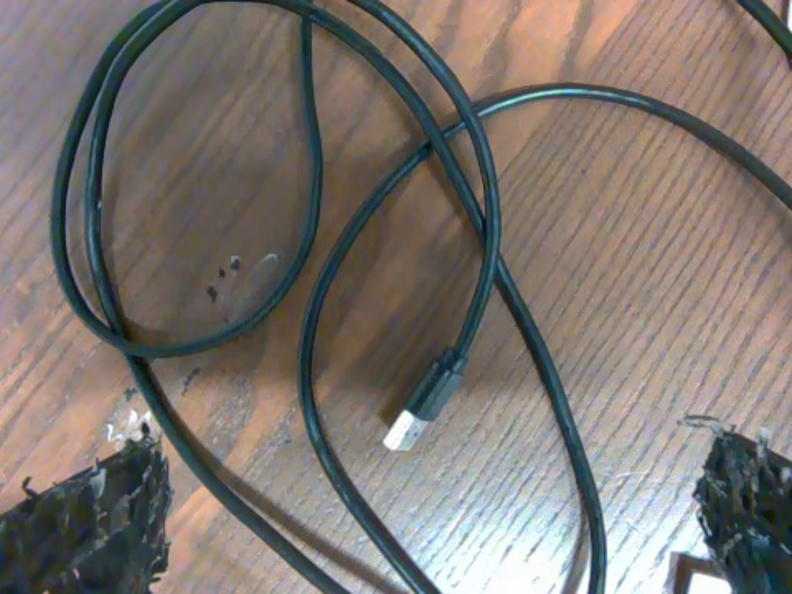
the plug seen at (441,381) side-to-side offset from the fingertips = 5 millimeters right.
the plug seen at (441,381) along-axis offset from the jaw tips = 64 millimeters.
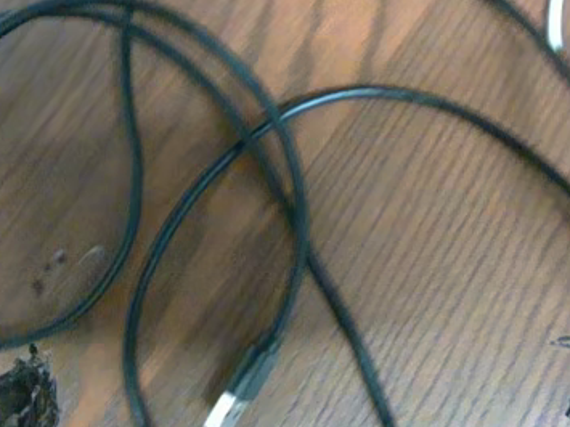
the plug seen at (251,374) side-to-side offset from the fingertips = 17 millimeters left.
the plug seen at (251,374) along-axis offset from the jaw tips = 57 millimeters.
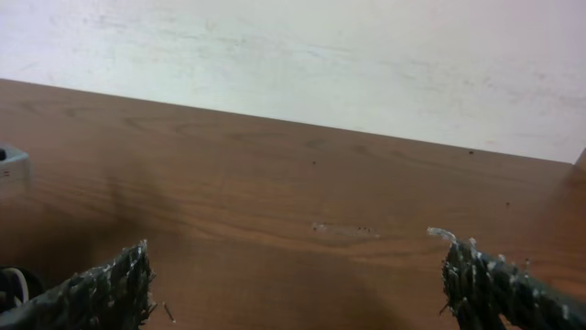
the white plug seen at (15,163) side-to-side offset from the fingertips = 166 millimeters left.
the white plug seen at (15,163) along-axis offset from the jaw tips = 88 millimeters.
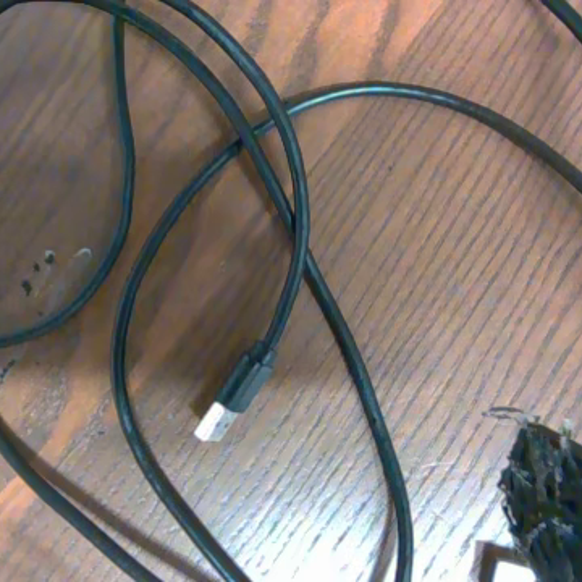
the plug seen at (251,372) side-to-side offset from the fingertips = 5 millimeters right.
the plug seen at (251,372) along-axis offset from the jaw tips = 64 millimeters.
